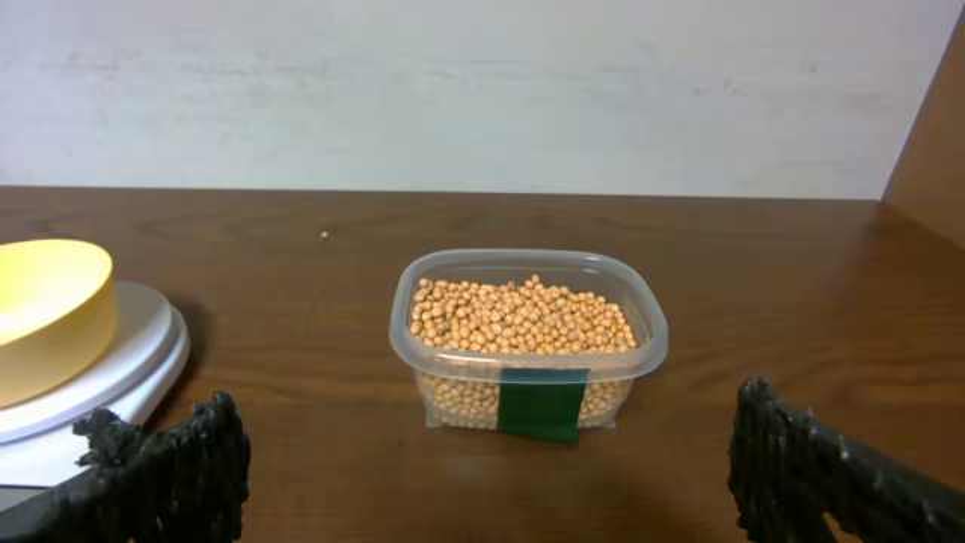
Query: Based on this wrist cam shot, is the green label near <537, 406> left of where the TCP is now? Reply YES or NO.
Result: NO
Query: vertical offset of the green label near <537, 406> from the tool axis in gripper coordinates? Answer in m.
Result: The gripper's vertical error to the green label near <537, 406>, expressed in its own frame, is 0.112 meters down.
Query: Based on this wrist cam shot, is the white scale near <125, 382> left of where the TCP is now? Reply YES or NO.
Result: YES
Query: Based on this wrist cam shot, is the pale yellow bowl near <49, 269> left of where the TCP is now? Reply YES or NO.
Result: YES
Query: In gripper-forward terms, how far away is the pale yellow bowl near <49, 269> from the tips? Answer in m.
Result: The fingertips would draw level with the pale yellow bowl near <49, 269> after a forward move of 0.215 meters.
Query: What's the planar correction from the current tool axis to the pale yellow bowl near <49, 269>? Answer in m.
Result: The sideways and vertical offset from the gripper's axis to the pale yellow bowl near <49, 269> is 0.283 meters to the left and 0.061 meters down.
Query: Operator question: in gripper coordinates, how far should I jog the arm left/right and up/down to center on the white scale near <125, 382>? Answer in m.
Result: The in-plane displacement from the gripper axis to the white scale near <125, 382> amounts to 0.204 meters to the left and 0.105 meters down.
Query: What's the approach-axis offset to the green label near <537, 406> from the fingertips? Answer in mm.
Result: The green label near <537, 406> lies ahead of the gripper tips, along the gripper axis, by 144 millimeters.
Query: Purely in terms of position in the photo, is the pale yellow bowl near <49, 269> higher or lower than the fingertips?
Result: In the photo, the pale yellow bowl near <49, 269> appears higher than the fingertips.
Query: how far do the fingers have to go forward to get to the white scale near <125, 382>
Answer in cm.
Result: The approach-axis offset between the TCP and the white scale near <125, 382> is 15.4 centimeters.
